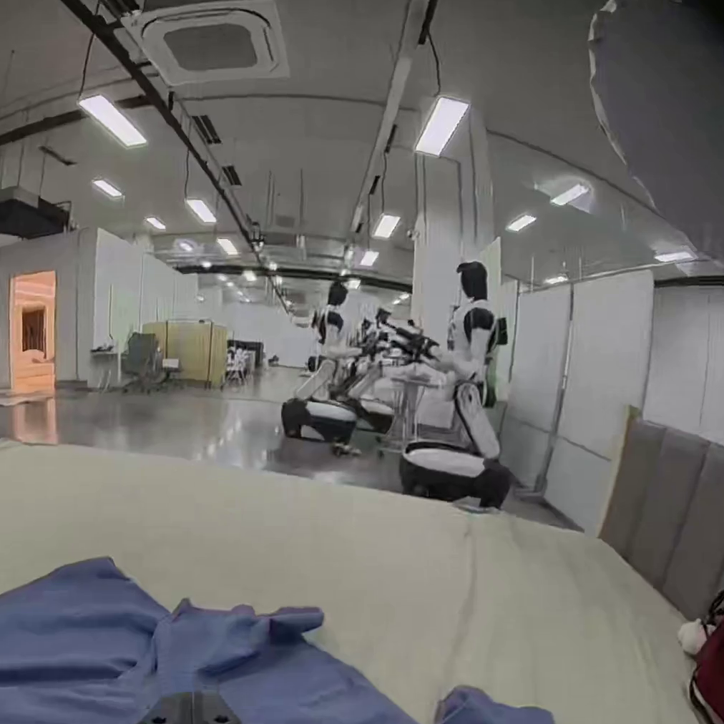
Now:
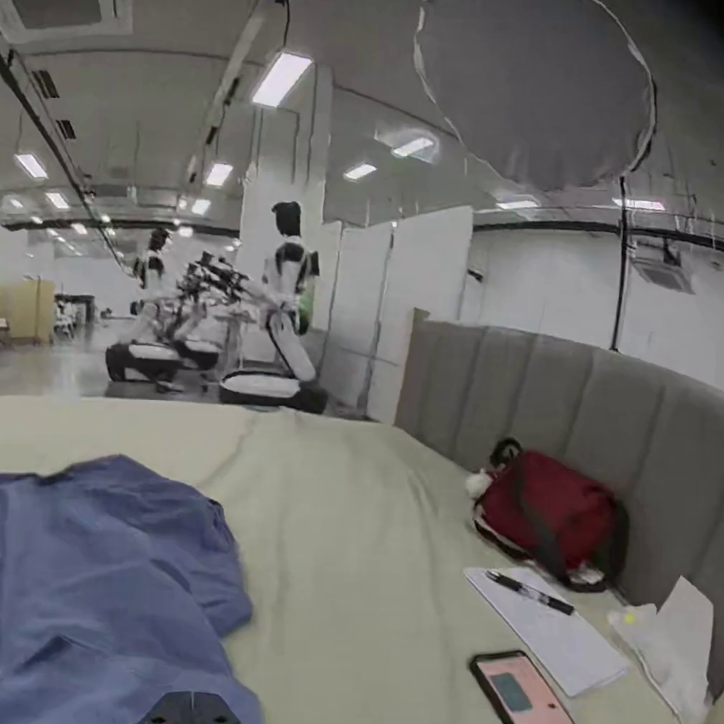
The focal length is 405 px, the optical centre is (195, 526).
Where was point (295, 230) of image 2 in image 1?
[481, 294]
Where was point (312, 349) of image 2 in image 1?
[495, 422]
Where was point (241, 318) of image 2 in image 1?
[420, 381]
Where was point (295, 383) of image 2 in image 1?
[479, 460]
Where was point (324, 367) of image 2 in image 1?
[504, 442]
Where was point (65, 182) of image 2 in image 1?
[234, 229]
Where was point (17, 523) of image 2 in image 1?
[265, 689]
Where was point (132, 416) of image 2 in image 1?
[348, 511]
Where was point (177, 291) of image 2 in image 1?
[352, 348]
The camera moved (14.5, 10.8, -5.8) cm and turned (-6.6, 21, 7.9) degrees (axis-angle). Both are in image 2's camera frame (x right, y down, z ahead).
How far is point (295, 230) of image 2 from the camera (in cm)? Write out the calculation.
In image 1: (481, 294)
Lens distortion: too large to triangulate
Estimated depth ≈ 209.0 cm
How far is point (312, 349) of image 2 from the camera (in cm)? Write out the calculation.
In image 1: (495, 422)
Lens distortion: too large to triangulate
Estimated depth ≈ 409.8 cm
